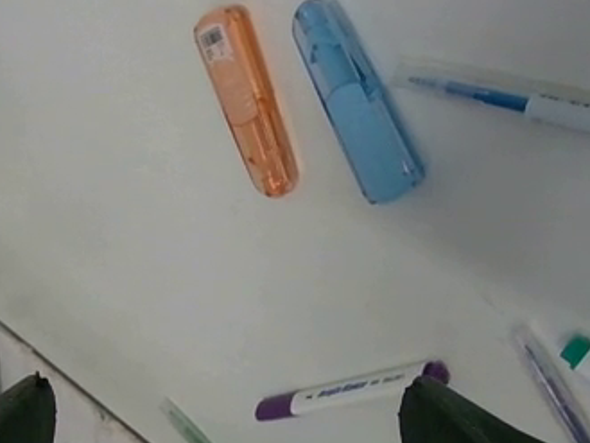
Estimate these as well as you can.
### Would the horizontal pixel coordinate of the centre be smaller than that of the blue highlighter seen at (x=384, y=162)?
yes

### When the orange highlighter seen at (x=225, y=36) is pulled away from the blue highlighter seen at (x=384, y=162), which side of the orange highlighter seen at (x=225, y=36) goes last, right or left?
right

